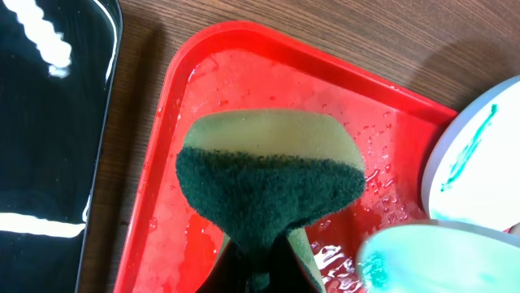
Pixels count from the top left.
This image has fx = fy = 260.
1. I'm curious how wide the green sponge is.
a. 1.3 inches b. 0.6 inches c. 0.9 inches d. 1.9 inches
d
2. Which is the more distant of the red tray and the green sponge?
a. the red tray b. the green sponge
a
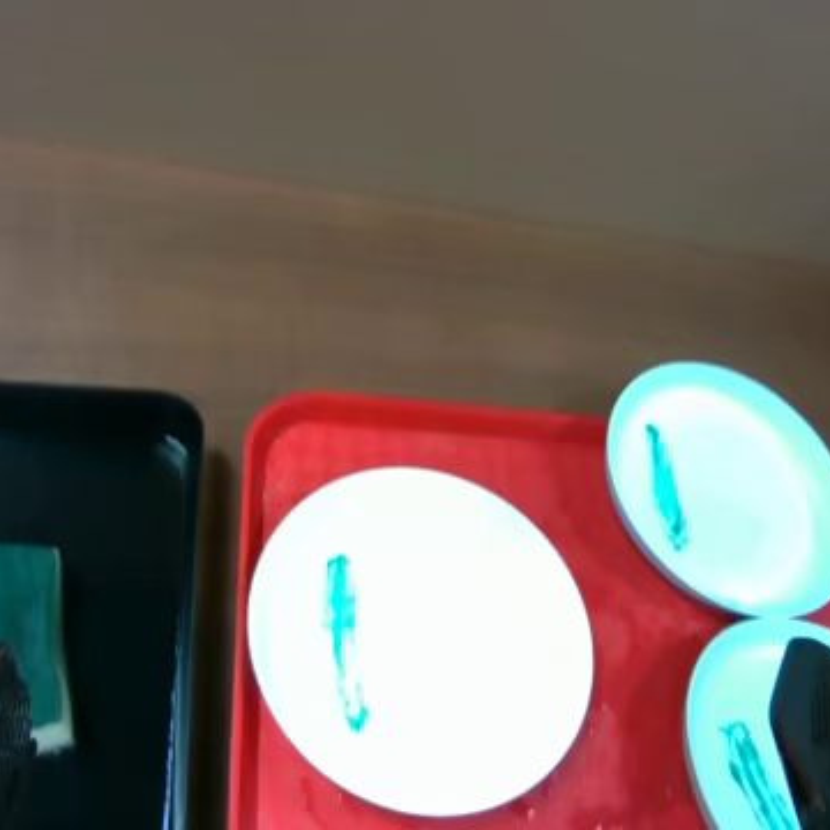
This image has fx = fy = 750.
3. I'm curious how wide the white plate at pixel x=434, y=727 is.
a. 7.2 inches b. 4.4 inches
a
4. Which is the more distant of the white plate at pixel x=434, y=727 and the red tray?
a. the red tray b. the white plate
a
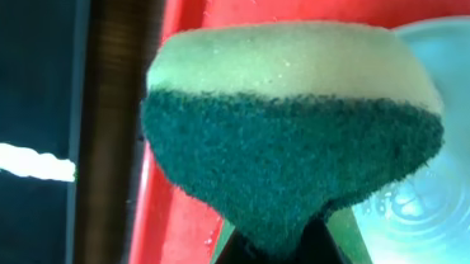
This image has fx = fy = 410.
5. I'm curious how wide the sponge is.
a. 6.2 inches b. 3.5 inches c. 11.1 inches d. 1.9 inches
d
